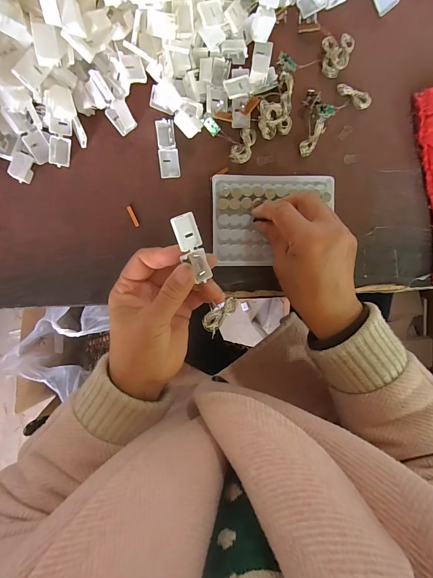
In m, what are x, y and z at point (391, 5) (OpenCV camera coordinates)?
(0.185, -0.300, 0.326)

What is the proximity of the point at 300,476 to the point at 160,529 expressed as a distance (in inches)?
3.43

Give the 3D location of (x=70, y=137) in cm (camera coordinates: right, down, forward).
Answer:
(-14.3, -14.8, 30.2)

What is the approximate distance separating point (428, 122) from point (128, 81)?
315 millimetres

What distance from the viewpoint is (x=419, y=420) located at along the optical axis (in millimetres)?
269

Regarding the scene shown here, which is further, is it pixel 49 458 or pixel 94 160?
pixel 94 160

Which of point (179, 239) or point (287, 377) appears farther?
point (287, 377)

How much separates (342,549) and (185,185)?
1.008 feet

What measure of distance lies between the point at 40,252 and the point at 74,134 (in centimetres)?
12.2

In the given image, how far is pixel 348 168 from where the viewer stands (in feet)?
1.09

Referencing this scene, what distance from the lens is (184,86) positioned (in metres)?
0.31

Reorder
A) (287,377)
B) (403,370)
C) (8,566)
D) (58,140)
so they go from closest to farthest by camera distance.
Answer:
1. (8,566)
2. (403,370)
3. (58,140)
4. (287,377)

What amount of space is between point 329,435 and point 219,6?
0.39 meters

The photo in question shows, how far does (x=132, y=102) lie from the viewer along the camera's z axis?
31.0 centimetres

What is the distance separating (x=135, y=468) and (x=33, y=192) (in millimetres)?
278

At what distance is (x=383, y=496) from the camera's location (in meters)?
0.19

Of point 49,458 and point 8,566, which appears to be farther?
point 49,458

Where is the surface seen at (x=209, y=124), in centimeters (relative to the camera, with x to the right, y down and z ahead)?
(-0.7, -16.8, 31.5)

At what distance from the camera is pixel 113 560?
0.571 feet

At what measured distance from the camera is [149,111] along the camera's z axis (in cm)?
31.8

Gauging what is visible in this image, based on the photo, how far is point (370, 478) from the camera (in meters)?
0.20

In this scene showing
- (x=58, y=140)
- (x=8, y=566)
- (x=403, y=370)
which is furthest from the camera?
(x=58, y=140)

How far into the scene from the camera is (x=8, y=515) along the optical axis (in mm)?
265
